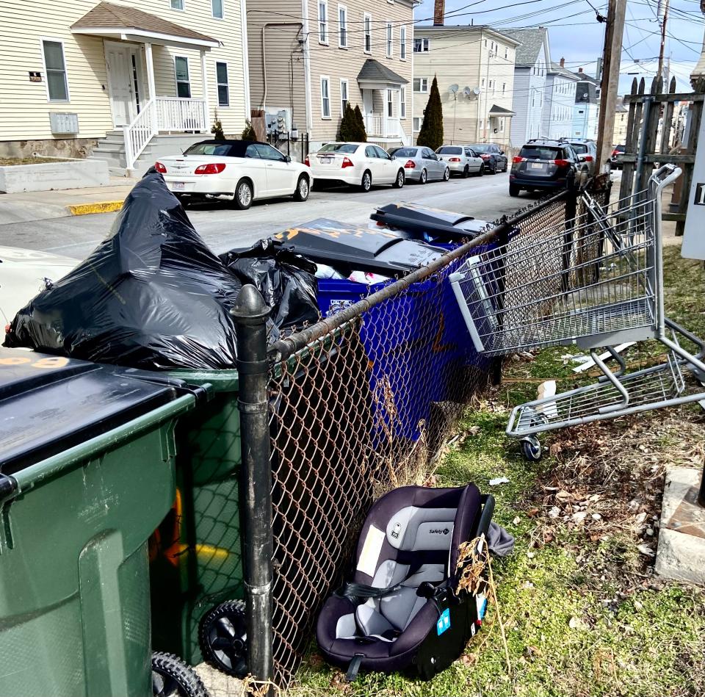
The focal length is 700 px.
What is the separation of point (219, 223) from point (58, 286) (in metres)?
11.1

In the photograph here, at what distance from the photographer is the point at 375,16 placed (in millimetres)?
35312

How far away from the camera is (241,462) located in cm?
180

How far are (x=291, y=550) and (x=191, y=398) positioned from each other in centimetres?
94

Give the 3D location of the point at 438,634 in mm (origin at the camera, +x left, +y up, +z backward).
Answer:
(-270, -893, -2186)

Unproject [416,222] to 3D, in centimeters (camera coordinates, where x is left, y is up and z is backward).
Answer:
(-51, 101, -560)

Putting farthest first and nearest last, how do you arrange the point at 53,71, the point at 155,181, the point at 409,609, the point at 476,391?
the point at 53,71 > the point at 476,391 > the point at 155,181 > the point at 409,609

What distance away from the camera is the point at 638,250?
328 cm

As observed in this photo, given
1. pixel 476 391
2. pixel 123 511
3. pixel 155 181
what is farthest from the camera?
pixel 476 391

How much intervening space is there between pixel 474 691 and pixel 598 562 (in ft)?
2.95

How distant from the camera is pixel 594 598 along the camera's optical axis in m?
2.67

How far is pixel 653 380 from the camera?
13.3 ft

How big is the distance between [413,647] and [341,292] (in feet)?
7.29

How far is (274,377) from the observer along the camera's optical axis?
2.02m

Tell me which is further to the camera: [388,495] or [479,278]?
[479,278]

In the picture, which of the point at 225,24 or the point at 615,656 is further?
the point at 225,24

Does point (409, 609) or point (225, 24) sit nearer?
point (409, 609)

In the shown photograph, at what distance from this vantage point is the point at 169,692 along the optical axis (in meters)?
2.04

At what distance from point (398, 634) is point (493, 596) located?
36 centimetres

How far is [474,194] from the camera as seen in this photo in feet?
72.6

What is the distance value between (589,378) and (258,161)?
12.9 metres

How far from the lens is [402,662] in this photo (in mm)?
2143

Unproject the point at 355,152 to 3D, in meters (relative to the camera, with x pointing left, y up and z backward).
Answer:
(-0.08, 6.01, -21.44)
